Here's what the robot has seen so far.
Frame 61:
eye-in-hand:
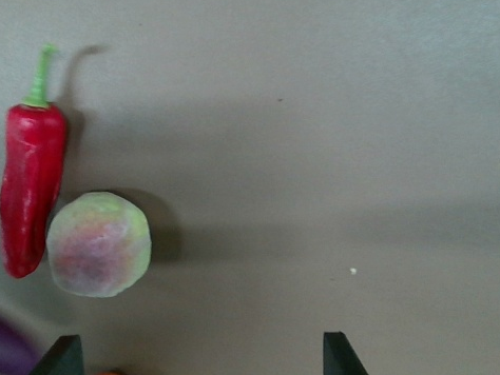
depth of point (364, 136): 11 inches
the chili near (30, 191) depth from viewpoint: 11 inches
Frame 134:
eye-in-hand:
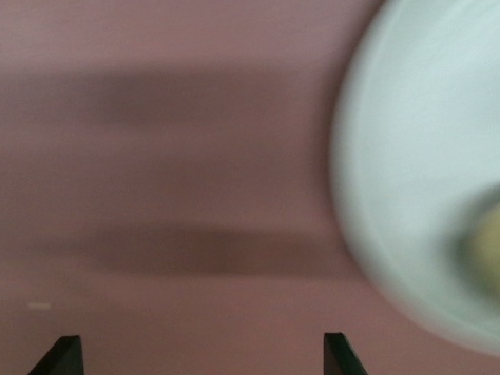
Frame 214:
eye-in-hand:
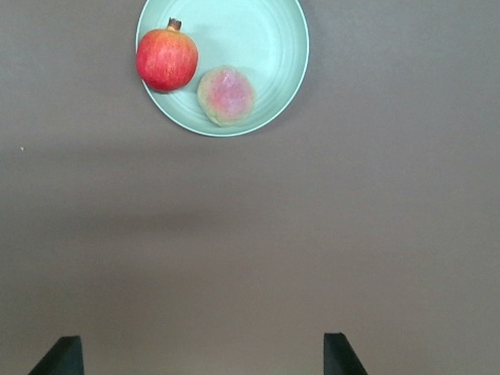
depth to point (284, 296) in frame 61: 13 inches
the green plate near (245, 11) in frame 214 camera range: 21 inches
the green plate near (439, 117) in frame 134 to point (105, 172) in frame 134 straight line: 7 inches
